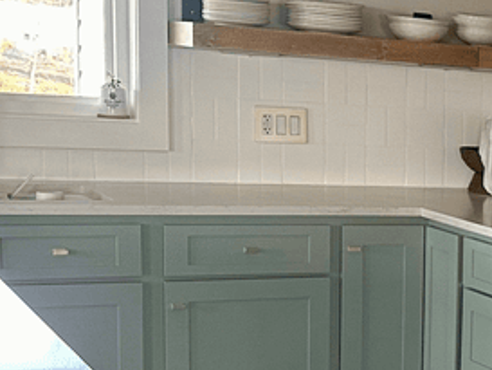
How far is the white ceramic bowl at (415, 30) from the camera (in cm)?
448.8
